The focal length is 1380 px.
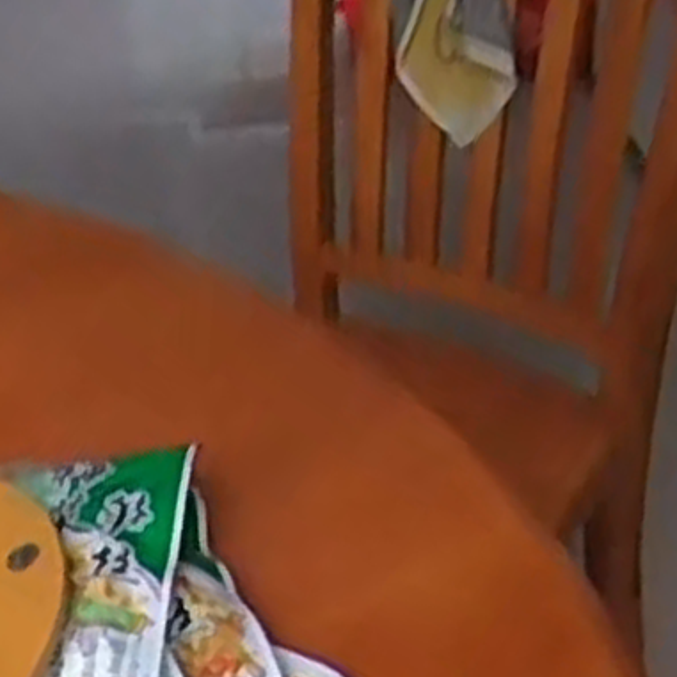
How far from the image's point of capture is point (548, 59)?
1.120 m

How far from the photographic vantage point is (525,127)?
1.148 m

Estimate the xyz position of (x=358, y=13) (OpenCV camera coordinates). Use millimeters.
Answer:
(14, -271, 1207)

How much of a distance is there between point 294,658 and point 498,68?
80.4 cm

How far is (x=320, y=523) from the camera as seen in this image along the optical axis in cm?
54.2

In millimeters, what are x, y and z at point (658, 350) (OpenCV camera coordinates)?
(228, 11, 1023)

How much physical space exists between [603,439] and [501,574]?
538mm

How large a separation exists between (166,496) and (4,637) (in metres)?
0.091

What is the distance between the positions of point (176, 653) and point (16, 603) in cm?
6.0

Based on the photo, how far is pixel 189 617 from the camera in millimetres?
469

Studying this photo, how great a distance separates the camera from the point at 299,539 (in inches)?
21.26

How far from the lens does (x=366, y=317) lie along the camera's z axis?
1287 millimetres

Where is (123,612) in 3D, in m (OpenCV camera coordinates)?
(-0.071, 0.090, 0.444)

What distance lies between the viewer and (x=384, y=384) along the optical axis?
59.8cm

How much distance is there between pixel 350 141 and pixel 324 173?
0.048 m

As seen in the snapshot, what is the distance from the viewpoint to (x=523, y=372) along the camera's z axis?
1.252 m

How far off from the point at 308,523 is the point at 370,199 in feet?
2.501

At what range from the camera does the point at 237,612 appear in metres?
0.470
